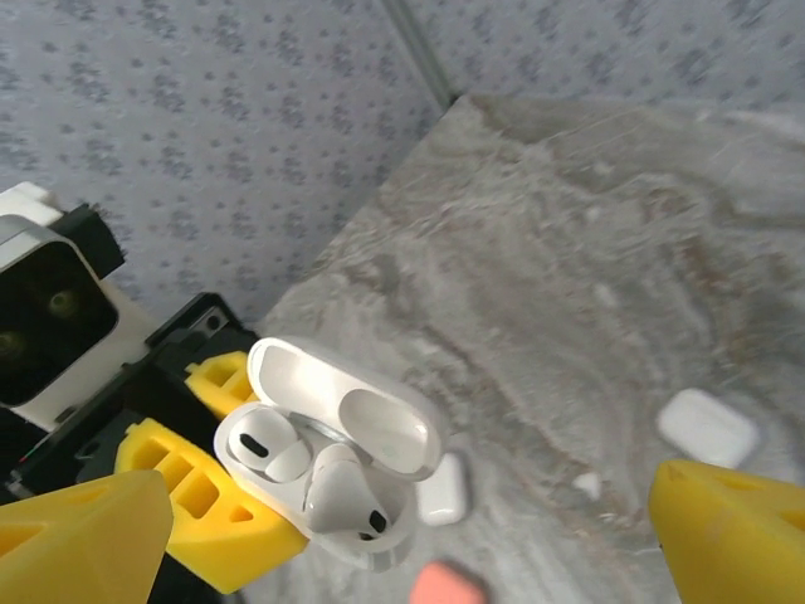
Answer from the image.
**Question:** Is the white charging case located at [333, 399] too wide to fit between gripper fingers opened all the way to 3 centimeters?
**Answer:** Yes.

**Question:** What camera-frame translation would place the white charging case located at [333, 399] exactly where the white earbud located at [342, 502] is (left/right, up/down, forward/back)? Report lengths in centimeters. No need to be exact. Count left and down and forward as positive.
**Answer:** (0, 2, -1)

